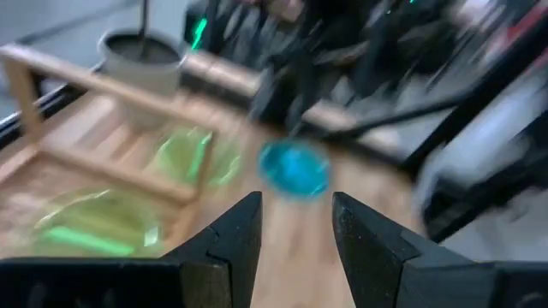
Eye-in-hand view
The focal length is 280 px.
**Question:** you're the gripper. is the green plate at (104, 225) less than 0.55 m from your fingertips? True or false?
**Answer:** true

